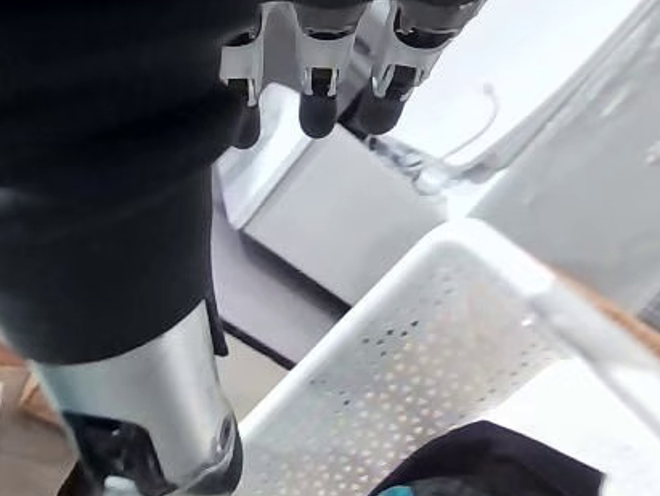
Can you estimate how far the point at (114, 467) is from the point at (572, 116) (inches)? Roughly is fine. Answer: 28 inches
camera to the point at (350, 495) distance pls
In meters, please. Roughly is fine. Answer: 0.42 meters
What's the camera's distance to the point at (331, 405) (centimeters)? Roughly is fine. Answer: 40 centimeters
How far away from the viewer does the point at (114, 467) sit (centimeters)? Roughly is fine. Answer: 8 centimeters
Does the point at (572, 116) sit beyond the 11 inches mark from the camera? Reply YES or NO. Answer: YES
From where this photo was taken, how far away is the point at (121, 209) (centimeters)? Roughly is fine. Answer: 6 centimeters
